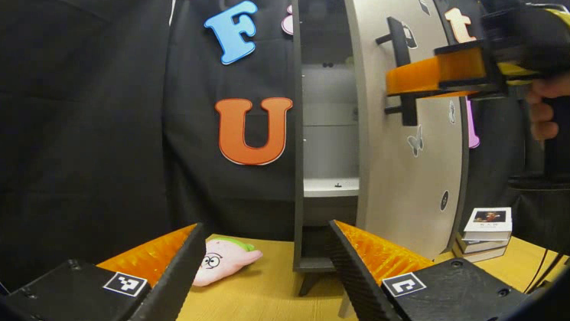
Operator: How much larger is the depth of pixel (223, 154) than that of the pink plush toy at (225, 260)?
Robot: 0.359 meters behind.
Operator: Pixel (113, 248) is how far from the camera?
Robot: The camera is 0.723 meters from pixel (113, 248).
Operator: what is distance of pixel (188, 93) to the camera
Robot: I'd say 0.934 meters.
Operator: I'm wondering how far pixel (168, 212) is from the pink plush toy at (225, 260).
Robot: About 0.526 meters apart.
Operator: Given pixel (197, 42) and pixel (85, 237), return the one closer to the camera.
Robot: I'd say pixel (85, 237).
